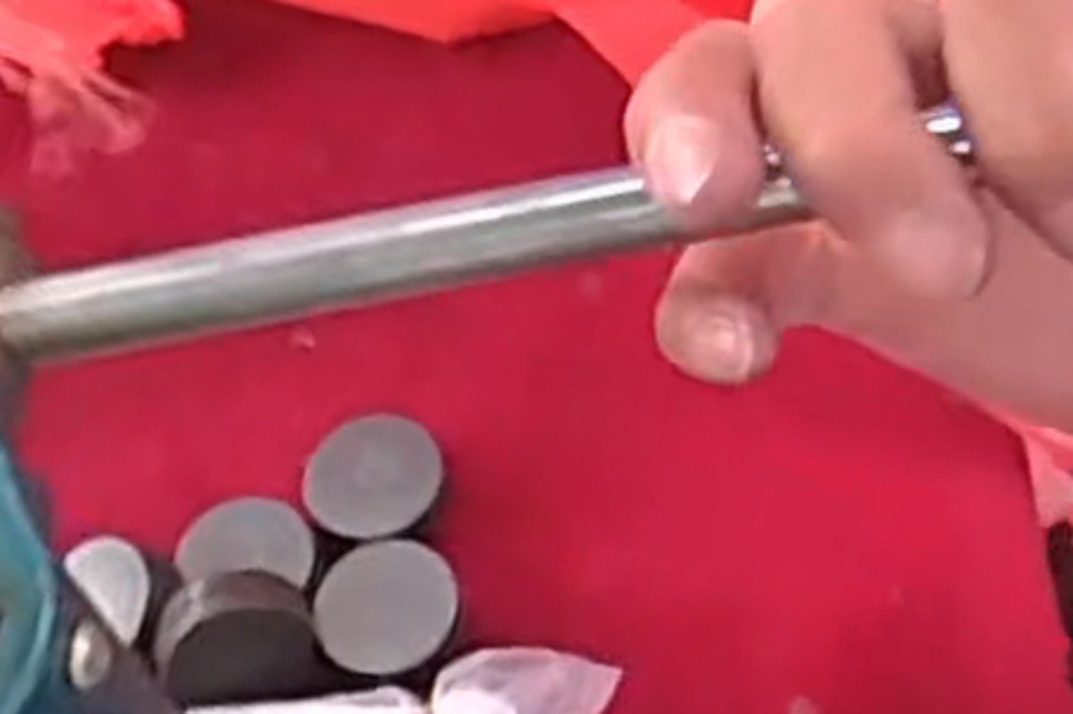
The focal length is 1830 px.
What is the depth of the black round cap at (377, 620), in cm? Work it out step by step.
Opposite edges: (311, 609), (462, 609)
True size ≈ 3.5 cm
Apparent size = 462 − 311 = 151 px
Depth = focal length × true size / apparent size = 1830 × 3.5 / 151 = 42.4 cm
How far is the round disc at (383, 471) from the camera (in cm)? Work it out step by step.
Opposite edges: (301, 478), (447, 478)
True size ≈ 3.5 cm
Apparent size = 447 − 301 = 146 px
Depth = focal length × true size / apparent size = 1830 × 3.5 / 146 = 43.9 cm
